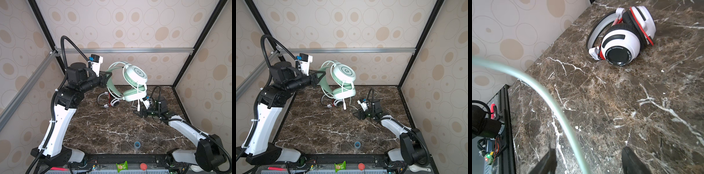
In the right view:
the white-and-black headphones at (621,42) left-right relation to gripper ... Right.
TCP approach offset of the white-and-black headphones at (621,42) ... 7.8 inches.
